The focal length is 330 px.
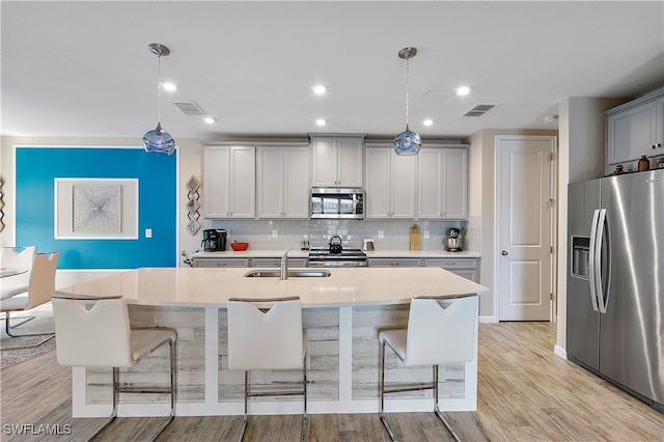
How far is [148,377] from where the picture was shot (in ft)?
7.88

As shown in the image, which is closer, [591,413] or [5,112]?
[591,413]

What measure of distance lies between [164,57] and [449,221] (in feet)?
14.0

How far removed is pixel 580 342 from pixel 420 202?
8.11ft

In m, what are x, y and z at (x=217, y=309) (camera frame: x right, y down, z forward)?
(-0.81, 0.63, 2.36)

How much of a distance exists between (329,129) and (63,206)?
418 cm

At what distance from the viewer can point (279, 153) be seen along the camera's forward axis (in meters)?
4.79

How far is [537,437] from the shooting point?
2.16m

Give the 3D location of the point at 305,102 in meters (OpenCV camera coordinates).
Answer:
(-0.28, -1.24, 3.48)

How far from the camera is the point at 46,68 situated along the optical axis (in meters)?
2.73

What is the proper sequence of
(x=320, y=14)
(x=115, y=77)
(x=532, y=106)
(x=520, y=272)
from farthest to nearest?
(x=520, y=272) → (x=532, y=106) → (x=115, y=77) → (x=320, y=14)

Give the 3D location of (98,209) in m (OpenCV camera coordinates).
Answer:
(-3.54, -0.18, 5.05)

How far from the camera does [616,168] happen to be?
3062 mm

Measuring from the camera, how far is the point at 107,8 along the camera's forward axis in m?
1.95

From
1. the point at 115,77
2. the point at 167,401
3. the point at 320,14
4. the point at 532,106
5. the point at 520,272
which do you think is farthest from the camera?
the point at 520,272

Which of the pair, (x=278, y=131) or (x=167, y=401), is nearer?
(x=167, y=401)

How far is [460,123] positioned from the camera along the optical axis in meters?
4.31

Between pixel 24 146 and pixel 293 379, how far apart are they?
5.54 m

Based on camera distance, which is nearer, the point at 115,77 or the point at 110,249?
the point at 115,77

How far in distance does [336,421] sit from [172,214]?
4004mm

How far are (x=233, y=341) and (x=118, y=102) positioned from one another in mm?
3025

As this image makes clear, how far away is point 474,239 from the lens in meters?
4.69

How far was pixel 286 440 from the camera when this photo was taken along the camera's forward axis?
2.12m
